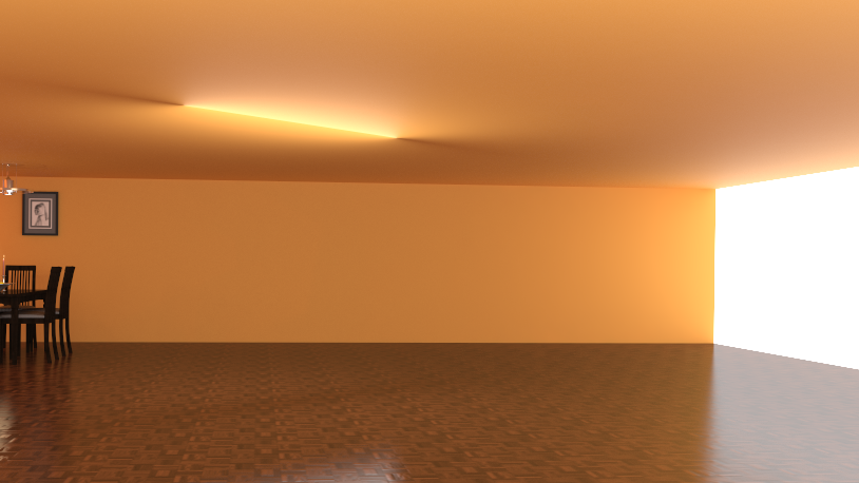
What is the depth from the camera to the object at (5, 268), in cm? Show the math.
Edges: (5, 255), (6, 289)
Actual size across the line of sight ≈ 30.7 cm
Apparent size = √((6 − 5)² + (289 − 255)²) = 34 px
Focal length ≈ 940 px
Distance from the camera = focal length × actual size ÷ apparent size = 940 × 30.7 ÷ 34 = 848.8 cm
